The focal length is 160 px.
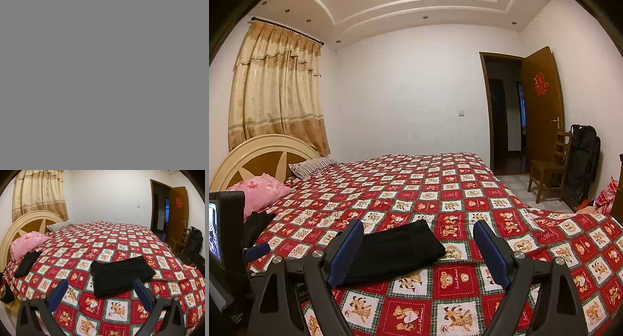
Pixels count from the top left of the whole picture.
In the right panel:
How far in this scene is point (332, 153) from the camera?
2.22 meters

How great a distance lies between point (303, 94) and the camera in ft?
4.83

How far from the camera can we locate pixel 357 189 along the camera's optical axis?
2.919 ft

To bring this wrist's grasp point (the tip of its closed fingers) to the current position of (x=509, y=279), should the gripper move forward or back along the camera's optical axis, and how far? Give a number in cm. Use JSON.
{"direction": "back", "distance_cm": 6.5}

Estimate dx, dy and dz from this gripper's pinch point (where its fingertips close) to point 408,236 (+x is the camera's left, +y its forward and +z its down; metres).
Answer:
(0.027, 0.269, 0.117)

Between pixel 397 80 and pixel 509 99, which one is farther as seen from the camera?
pixel 509 99

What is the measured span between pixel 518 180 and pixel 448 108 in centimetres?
158.1

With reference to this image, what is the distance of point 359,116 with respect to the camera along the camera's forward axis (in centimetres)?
223.7

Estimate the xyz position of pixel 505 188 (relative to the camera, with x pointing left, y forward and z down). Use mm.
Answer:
(-414, 667, 52)

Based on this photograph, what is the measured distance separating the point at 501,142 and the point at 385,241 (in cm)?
409.2

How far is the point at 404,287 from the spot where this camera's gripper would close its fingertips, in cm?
25.2

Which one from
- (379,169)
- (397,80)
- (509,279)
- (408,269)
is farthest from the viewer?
(397,80)

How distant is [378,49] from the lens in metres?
1.93

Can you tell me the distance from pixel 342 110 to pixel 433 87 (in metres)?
1.48

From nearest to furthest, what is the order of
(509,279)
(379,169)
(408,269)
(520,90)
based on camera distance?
(509,279), (408,269), (379,169), (520,90)

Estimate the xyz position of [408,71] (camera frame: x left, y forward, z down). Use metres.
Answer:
(0.139, 2.059, -1.626)

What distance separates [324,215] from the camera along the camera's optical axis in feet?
2.00

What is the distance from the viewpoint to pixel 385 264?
317 mm

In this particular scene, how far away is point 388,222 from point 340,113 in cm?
236.6

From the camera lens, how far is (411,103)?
2195mm

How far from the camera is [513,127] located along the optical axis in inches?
139.47

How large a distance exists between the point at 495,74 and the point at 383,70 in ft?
9.46

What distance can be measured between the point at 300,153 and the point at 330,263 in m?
2.03

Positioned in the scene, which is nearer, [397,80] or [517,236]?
[517,236]

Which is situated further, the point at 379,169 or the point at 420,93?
the point at 420,93

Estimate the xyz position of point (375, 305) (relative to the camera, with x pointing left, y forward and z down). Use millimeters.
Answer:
(85, 236, 257)

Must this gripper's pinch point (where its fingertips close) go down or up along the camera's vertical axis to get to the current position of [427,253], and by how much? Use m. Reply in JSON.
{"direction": "down", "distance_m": 0.137}
